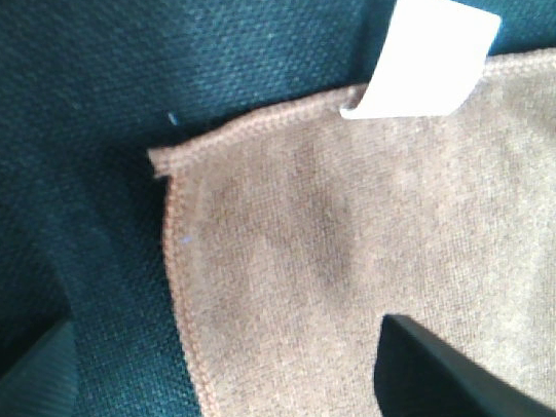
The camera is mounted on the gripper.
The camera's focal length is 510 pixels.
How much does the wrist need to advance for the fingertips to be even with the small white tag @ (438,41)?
approximately 2.8 cm
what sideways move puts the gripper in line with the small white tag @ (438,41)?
right by 5.2 cm
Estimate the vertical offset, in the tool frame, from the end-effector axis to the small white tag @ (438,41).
up by 6.9 cm
